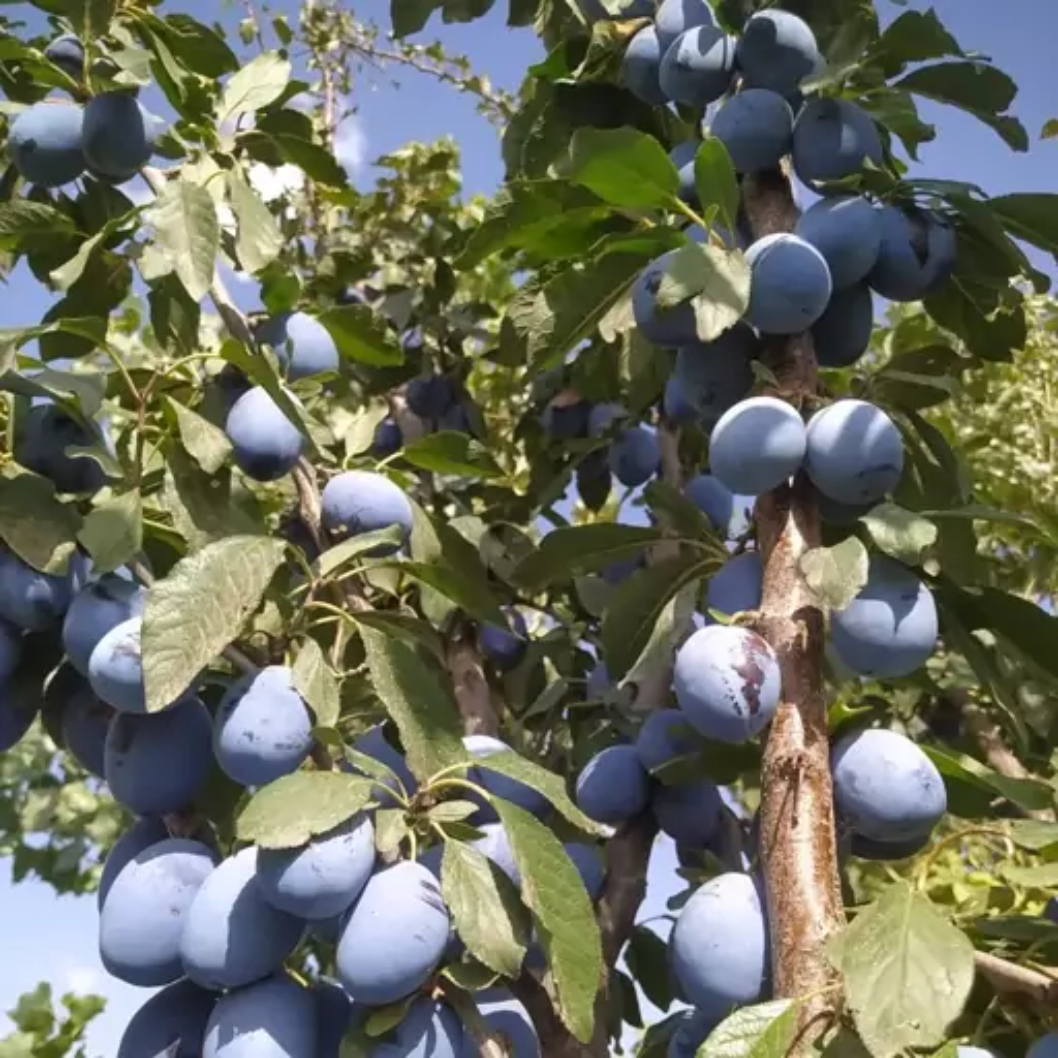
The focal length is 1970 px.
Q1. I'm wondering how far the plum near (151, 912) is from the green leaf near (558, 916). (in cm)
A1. About 13.7 centimeters.

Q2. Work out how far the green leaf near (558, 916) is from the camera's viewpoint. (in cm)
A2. It's 64.2 centimeters away.

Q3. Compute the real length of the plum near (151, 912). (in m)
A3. Roughly 0.051 meters at its longest.

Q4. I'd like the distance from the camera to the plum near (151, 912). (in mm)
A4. 657 millimeters, roughly.

